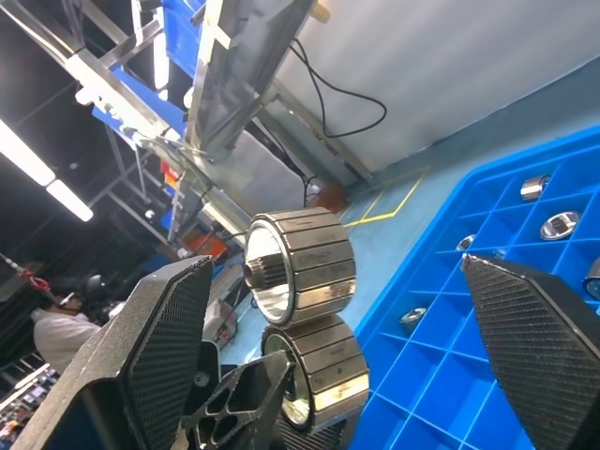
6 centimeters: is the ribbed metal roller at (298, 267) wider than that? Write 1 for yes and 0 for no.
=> 0
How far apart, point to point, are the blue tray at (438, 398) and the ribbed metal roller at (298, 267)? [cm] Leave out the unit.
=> 22.8
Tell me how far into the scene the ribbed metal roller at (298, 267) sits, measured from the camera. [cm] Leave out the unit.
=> 10.7
